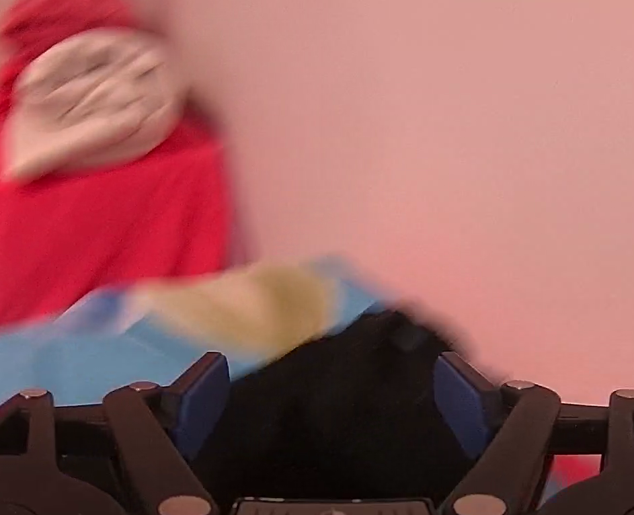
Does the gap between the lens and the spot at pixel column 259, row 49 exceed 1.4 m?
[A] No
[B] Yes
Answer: [A] No
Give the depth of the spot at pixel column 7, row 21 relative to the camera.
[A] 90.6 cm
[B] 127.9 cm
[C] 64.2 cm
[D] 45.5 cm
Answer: [A] 90.6 cm
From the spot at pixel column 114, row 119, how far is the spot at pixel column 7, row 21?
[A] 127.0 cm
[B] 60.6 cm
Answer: [B] 60.6 cm
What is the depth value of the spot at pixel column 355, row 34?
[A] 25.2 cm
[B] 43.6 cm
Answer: [B] 43.6 cm
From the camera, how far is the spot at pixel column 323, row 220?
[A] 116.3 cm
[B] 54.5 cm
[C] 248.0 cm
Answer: [B] 54.5 cm
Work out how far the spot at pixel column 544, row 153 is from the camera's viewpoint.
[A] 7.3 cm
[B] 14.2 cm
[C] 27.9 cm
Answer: [C] 27.9 cm
